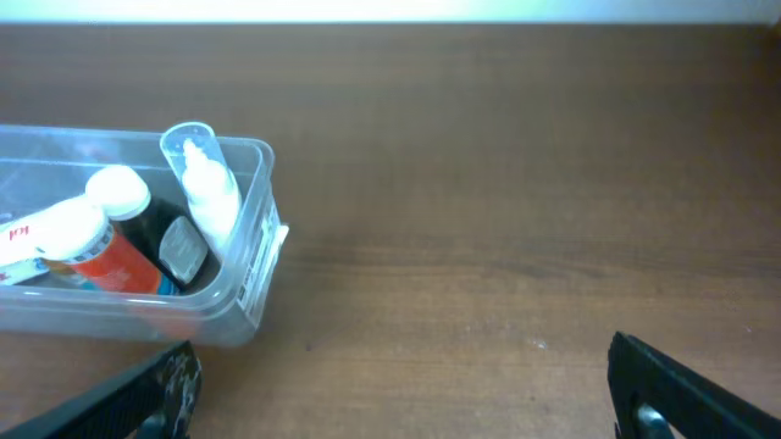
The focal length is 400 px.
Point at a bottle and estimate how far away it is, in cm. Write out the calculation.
Position in the image: (188, 140)
Edge pixels: (180, 124), (230, 234)
Size in pixels = sqrt((230 - 180)^2 + (234 - 124)^2) = 121 px
Actual size: about 7.1 cm
Depth = focal length * actual size / size in pixels = 400 * 7.1 / 121 = 23.5 cm
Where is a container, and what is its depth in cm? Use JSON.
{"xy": [53, 157], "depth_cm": 31.2}
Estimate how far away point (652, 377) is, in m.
0.07
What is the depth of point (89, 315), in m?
0.26
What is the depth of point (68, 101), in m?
0.48
